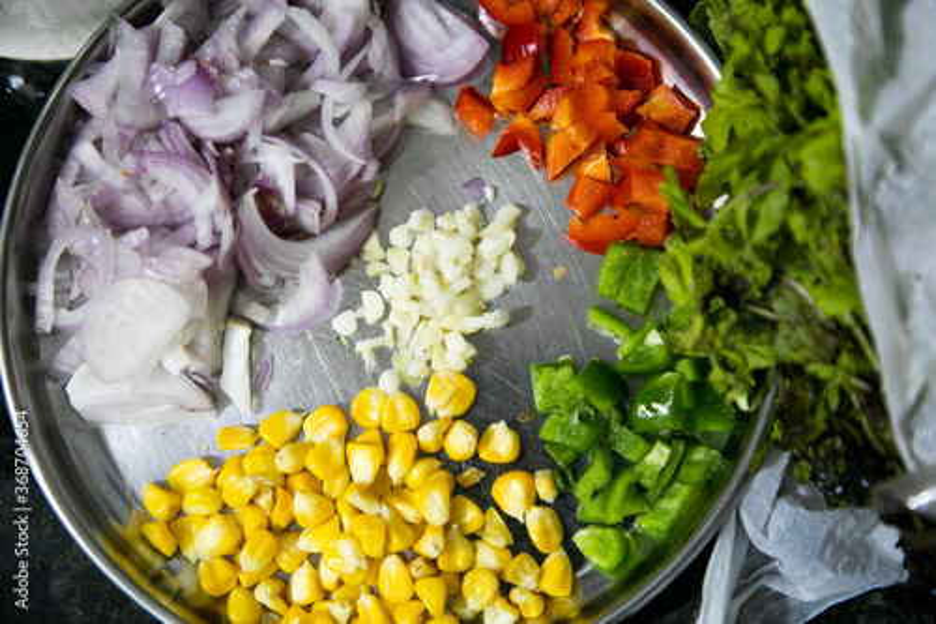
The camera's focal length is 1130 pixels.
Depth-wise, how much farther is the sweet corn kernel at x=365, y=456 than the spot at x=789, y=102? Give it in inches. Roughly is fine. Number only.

2

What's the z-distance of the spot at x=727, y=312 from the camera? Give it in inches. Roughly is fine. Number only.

8

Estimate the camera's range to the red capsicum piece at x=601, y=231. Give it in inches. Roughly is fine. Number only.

10

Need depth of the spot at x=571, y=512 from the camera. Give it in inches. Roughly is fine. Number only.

10

